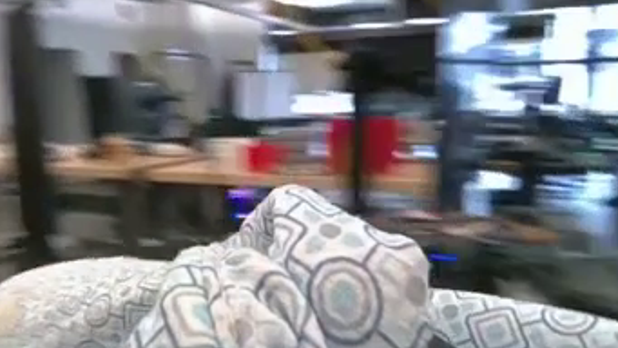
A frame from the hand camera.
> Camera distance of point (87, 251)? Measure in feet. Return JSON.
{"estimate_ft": 10.3}
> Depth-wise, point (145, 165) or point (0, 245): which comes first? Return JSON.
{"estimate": "point (145, 165)"}
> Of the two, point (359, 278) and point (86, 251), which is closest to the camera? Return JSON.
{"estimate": "point (359, 278)"}
